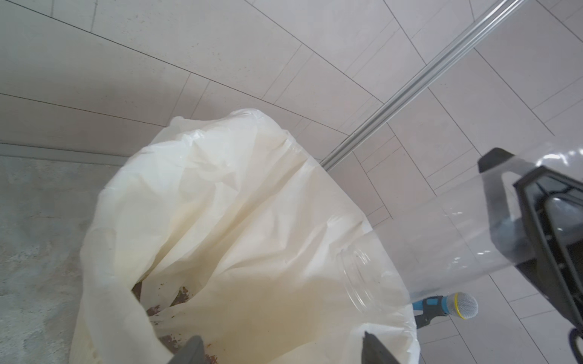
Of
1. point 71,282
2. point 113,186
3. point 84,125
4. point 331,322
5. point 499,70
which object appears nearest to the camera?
point 113,186

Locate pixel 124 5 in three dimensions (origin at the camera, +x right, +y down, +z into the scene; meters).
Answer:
(-0.210, -0.207, 0.327)

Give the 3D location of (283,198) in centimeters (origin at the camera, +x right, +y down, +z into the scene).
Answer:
(-1.1, 2.0, 30.2)

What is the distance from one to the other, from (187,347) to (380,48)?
0.63 meters

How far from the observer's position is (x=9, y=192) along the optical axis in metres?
0.33

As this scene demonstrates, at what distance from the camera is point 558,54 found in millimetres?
570

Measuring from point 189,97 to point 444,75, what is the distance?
0.65 meters

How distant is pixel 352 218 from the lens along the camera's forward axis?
298 mm

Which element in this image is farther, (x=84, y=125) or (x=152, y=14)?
(x=84, y=125)

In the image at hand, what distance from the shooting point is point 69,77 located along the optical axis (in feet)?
1.19

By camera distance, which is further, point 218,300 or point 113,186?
point 218,300

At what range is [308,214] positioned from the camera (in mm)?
301

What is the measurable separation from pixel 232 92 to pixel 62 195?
32.0 cm

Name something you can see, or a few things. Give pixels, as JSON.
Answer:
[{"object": "tall slim clear jar", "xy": [442, 244]}]

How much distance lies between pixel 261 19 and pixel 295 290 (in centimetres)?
38.3

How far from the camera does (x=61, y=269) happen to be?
12.58 inches

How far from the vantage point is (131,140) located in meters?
0.49

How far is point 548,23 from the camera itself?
1.910 ft
